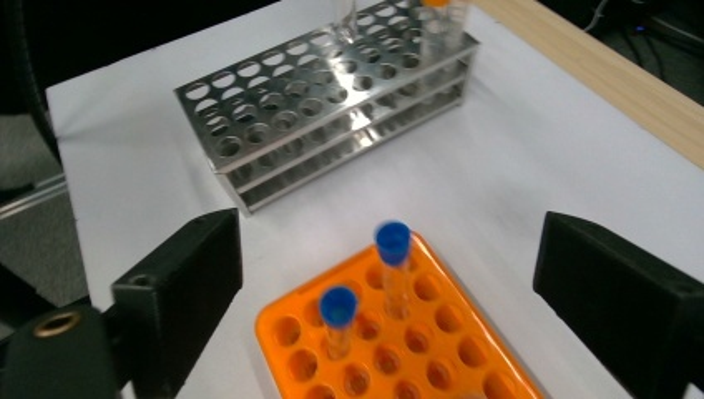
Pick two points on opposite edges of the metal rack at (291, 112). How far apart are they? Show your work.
Physical span ≈ 20.9 cm
Edge pixels: (207, 154), (441, 36)
Apparent span = √((441 − 207)² + (154 − 36)²) = 262 px
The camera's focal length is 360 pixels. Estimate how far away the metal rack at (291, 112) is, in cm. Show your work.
Depth = focal length × physical span ÷ apparent span = 360 × 20.9 ÷ 262 = 28.7 cm
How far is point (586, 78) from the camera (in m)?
0.406
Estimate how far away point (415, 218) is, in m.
0.309
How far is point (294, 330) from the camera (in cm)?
22.8
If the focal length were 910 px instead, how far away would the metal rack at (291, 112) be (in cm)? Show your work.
Depth = focal length × physical span ÷ apparent span = 910 × 20.9 ÷ 262 = 72.6 cm
